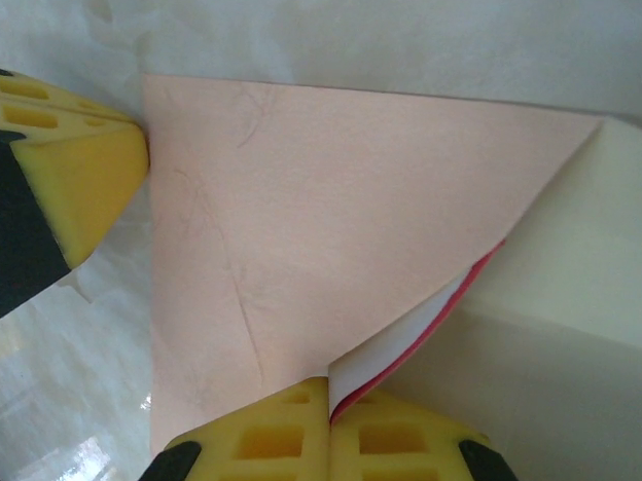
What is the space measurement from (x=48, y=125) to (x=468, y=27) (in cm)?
9.7

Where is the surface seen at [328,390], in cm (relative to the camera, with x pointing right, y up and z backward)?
(0.2, -3.1, -8.2)

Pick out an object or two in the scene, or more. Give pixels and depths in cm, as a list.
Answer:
- envelope (304, 221): 9.3 cm

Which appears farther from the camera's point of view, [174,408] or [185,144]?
[174,408]

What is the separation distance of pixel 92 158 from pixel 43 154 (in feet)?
0.041

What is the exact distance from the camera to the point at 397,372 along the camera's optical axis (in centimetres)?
8.8

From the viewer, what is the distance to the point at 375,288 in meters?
0.086

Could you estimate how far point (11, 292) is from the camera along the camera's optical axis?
95mm

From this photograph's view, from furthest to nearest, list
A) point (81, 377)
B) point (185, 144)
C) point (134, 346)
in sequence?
point (81, 377) > point (134, 346) > point (185, 144)

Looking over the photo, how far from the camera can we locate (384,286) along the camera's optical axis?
8.5cm

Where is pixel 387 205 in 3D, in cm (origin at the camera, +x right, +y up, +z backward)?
(1.3, 0.7, -8.0)

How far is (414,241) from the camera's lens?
0.258 ft

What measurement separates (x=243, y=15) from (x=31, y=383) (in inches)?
10.23

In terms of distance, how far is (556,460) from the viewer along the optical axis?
0.074 m

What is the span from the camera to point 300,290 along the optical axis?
0.099 metres

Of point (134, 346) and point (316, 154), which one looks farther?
point (134, 346)

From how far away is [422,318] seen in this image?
3.17 inches

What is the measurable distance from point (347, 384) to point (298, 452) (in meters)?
0.017
